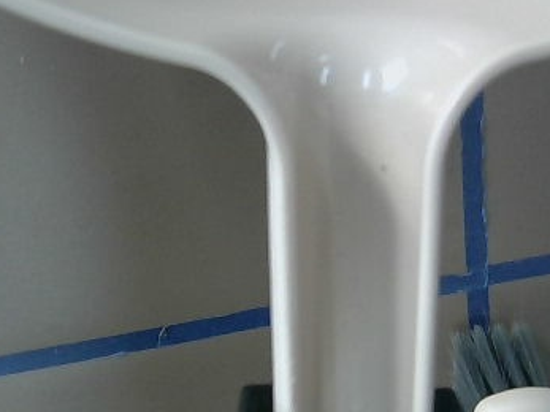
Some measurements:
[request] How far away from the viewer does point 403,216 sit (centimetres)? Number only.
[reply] 14.0
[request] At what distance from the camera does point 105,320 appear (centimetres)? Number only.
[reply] 29.3
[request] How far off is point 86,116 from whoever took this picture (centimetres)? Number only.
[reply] 26.9
